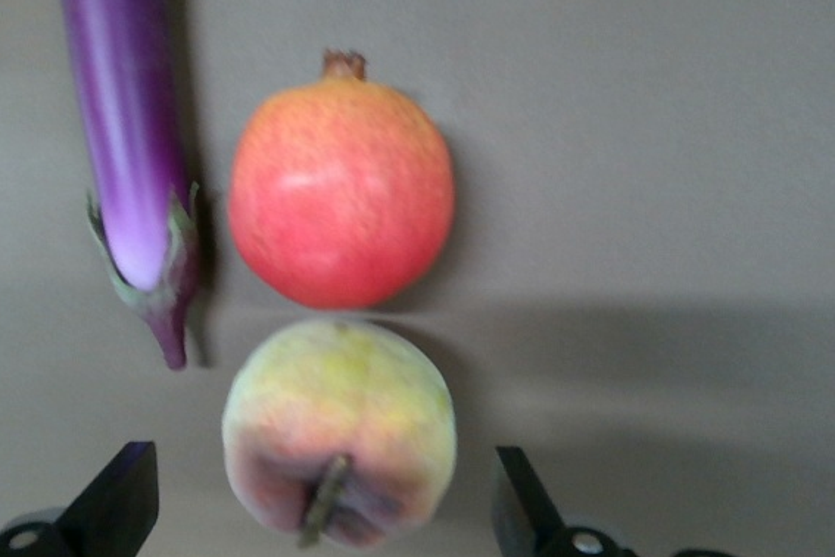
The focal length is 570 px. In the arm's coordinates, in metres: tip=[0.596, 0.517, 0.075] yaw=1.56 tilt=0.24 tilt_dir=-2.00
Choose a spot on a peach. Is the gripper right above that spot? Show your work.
Peach: at (339, 420)
Spot straight below the gripper: (338, 445)
Error right in the image ≈ 0.000 m
Error up in the image ≈ 0.008 m
Image right, in the arm's axes = (cos(yaw), sin(yaw)) = (cos(1.56), sin(1.56)) = (0.011, 1.000)
Image up, in the arm's axes = (-sin(yaw), cos(yaw)) = (-1.000, 0.011)
Move = error right * image right + error up * image up = 0.000 * (0.011, 1.000) + 0.008 * (-1.000, 0.011) = (-0.008, 0.000) m
Target = tip + move = (0.596, 0.517) + (-0.008, 0.000) = (0.588, 0.517) m
Distance to move = sqrt((-0.008)^2 + 0.000^2) = 0.008 m
Lined up (within 0.02 m)? 0.008 < 0.02, so yes
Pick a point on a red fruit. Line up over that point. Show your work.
Red fruit: at (342, 192)
Spot straight below the gripper: (338, 445)
Error right in the image ≈ 0.002 m
Error up in the image ≈ 0.077 m
Image right, in the arm's axes = (cos(yaw), sin(yaw)) = (cos(1.56), sin(1.56)) = (0.011, 1.000)
Image up, in the arm's axes = (-sin(yaw), cos(yaw)) = (-1.000, 0.011)
Move = error right * image right + error up * image up = 0.002 * (0.011, 1.000) + 0.077 * (-1.000, 0.011) = (-0.077, 0.003) m
Target = tip + move = (0.596, 0.517) + (-0.077, 0.003) = (0.519, 0.520) m
Distance to move = sqrt((-0.077)^2 + 0.003^2) = 0.077 m
Lined up before moving (within 0.02 m)? 0.077 >= 0.02, so no
